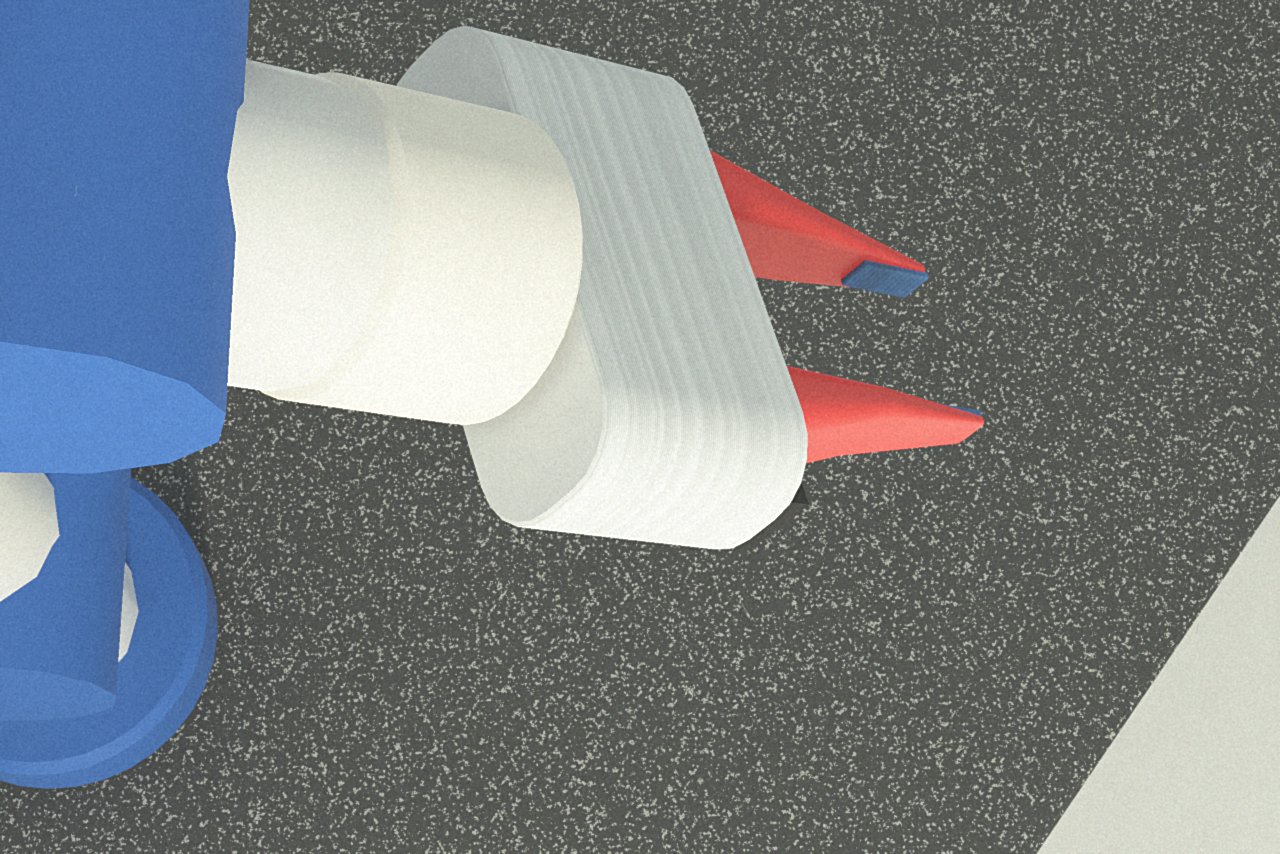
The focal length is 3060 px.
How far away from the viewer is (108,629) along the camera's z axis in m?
1.01

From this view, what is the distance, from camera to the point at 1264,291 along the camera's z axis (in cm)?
117.9

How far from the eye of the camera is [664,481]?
68.6 cm

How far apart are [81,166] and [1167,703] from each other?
5.090ft

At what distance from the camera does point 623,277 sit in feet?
2.29

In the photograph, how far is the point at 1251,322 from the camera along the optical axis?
1.18 metres

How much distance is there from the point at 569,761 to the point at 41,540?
238mm

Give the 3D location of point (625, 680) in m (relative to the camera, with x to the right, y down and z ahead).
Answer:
(-0.005, 0.094, 1.137)

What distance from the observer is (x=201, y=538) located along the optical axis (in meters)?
1.15

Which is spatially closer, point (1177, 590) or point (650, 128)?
point (650, 128)

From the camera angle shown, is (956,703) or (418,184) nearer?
(418,184)

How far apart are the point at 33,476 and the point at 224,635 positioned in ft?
0.59

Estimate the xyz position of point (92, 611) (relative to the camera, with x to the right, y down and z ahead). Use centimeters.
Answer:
(-17.9, 6.0, 99.8)

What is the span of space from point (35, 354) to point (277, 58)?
65.2cm

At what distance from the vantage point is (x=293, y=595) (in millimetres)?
1147

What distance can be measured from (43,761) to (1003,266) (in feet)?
1.34

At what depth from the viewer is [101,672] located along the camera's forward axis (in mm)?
1001

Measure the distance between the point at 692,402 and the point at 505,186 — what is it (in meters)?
0.07

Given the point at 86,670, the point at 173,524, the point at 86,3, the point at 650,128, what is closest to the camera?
the point at 86,3

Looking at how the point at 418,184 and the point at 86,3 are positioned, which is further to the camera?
the point at 418,184

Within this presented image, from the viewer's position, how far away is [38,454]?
638 mm

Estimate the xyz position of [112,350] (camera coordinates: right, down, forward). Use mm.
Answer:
(-99, -14, 576)

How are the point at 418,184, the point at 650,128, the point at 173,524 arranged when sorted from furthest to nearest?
the point at 173,524, the point at 650,128, the point at 418,184
